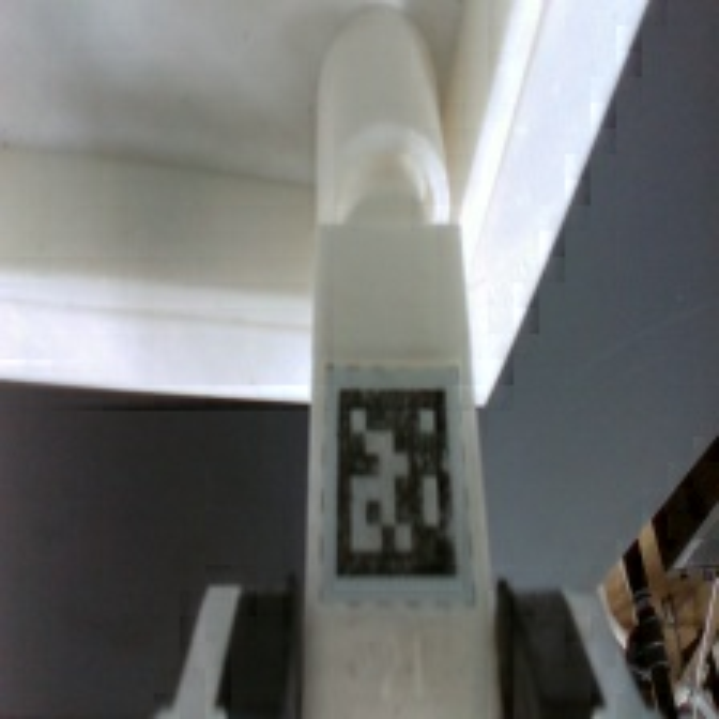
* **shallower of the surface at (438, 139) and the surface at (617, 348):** surface at (438, 139)
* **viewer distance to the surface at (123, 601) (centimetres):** 28.6
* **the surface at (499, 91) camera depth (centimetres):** 11.0
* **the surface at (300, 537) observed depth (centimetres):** 26.6
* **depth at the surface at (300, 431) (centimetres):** 22.0
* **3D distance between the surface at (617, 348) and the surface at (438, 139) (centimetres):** 12.8
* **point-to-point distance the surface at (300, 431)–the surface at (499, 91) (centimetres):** 13.4
